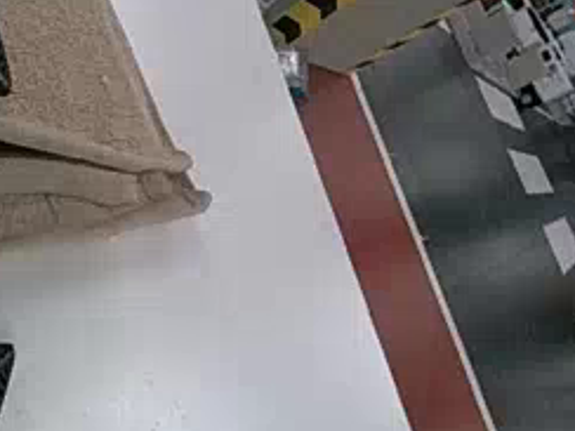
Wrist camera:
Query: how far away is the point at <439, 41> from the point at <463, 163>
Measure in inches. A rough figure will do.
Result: Around 69 in.
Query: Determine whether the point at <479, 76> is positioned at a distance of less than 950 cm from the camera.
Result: Yes
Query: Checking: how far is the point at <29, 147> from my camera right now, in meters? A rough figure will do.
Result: I'd say 0.20 m.
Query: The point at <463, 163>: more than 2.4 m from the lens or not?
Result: Yes
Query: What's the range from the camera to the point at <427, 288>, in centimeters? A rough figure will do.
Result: About 293 cm.
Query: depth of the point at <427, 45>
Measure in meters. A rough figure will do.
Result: Around 5.01 m.
